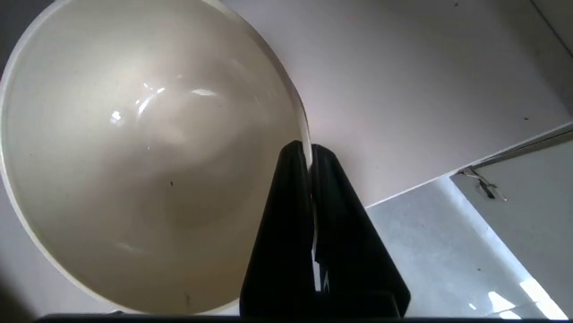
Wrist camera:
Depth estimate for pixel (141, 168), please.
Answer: 7.0in
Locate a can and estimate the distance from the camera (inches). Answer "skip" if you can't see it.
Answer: skip
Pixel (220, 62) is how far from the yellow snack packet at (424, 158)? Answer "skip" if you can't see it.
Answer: skip
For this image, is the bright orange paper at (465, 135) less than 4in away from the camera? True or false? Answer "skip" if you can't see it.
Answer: skip
